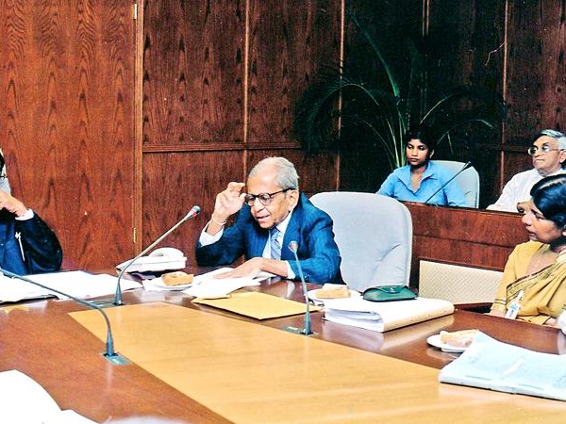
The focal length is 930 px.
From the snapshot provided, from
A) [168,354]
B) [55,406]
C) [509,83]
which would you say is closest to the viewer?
[55,406]

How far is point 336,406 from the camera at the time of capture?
1.82 m

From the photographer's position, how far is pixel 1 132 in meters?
4.73

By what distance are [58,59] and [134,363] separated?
10.3ft

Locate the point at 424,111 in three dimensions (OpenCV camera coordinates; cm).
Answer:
(97, -69, 632)

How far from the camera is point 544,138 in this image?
586 centimetres

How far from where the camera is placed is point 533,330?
248cm

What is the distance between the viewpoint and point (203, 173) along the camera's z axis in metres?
5.71

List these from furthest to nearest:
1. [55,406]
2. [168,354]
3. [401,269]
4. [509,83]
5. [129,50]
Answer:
1. [509,83]
2. [129,50]
3. [401,269]
4. [168,354]
5. [55,406]

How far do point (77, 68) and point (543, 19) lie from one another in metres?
2.99

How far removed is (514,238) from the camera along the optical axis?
14.3 feet

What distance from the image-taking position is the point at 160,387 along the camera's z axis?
6.30ft

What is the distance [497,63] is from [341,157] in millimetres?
1234

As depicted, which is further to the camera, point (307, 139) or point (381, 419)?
point (307, 139)

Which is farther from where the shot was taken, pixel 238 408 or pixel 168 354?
pixel 168 354

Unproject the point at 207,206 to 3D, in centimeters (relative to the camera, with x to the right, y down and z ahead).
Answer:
(-47, -3, 573)

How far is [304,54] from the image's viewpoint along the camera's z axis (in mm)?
6184

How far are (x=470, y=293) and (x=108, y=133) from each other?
217 centimetres

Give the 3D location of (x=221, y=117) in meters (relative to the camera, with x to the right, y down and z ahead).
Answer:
(-0.39, -0.59, 5.77)

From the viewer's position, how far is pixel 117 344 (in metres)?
2.26

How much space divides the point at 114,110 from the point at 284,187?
6.27 feet

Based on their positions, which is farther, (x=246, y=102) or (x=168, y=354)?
(x=246, y=102)

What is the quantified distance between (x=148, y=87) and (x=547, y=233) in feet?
9.27
